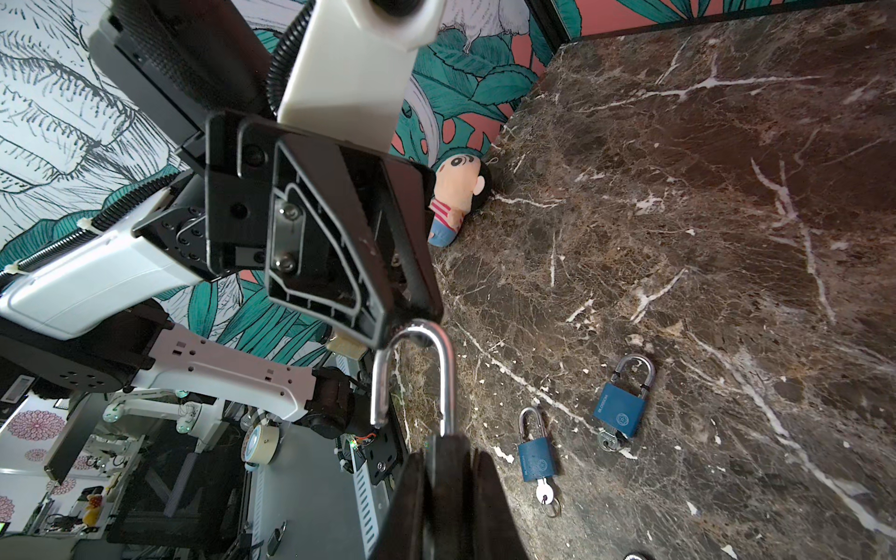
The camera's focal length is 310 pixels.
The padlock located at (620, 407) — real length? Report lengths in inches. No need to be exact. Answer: The longest measurement of the padlock located at (620, 407) is around 3in.
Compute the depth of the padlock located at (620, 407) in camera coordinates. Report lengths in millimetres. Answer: The camera sees the padlock located at (620, 407) at a depth of 299mm.
